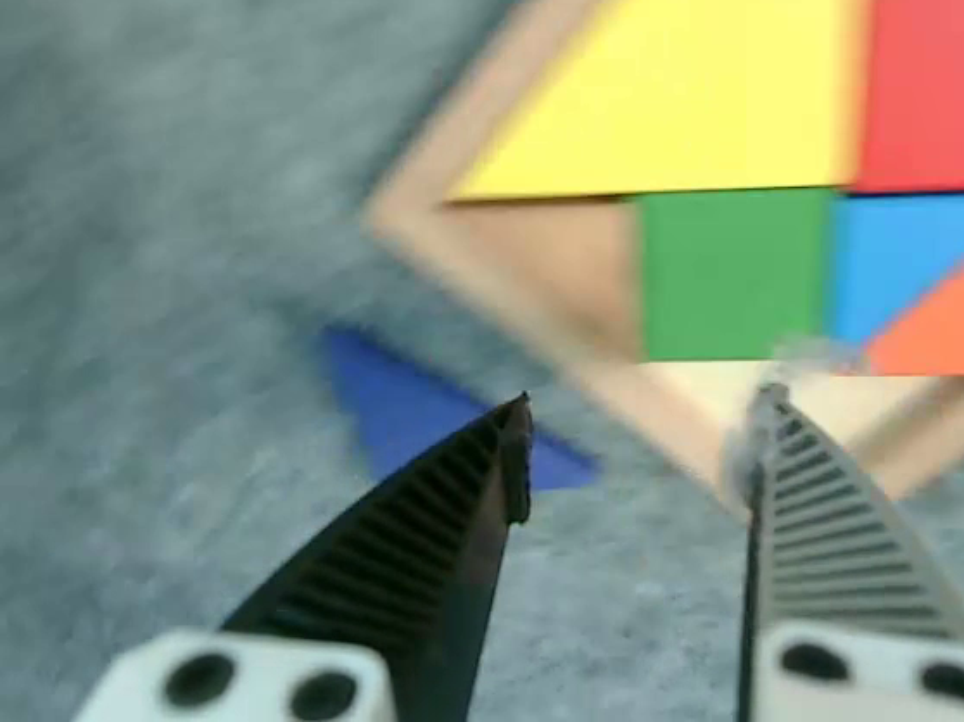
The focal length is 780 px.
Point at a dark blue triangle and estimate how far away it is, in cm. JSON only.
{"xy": [405, 406], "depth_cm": 16.3}
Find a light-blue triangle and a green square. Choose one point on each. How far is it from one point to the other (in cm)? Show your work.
Light-blue triangle: pixel (900, 246), depth: about 14.0 cm
Green square: pixel (735, 263), depth: about 14.4 cm
Gap across the image: about 2.9 cm
Depth gap = 14.4 - 14.0 = 0.4 cm
Straight-line distance = sqrt(gap across the image^2 + depth gap^2) = sqrt(2.9^2 + 0.4^2) = 2.9 cm
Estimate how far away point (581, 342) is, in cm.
15.5
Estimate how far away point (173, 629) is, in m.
0.21
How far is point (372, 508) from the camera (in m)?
0.10
